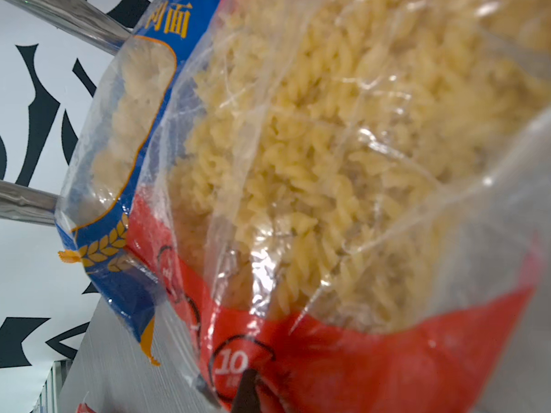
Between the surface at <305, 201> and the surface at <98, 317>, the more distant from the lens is the surface at <98, 317>.
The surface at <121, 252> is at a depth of 6 inches.
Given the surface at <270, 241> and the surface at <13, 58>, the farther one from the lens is the surface at <13, 58>.
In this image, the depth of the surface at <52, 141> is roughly 16 inches.
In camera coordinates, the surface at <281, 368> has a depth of 3 inches.
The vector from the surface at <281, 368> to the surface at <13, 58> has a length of 18 inches.
